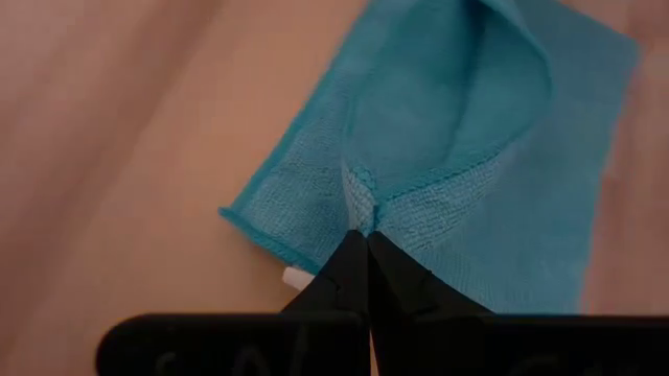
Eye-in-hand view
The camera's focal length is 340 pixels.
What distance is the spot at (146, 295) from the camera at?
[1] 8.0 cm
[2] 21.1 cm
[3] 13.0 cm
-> 3
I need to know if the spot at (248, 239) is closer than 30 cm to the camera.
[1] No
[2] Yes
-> 2
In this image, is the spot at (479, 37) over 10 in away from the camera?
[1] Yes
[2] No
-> 2
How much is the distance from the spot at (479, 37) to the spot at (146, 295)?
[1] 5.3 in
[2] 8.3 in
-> 2
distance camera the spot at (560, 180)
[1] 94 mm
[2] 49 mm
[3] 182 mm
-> 3
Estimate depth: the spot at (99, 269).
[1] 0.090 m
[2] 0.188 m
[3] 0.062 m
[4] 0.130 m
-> 4
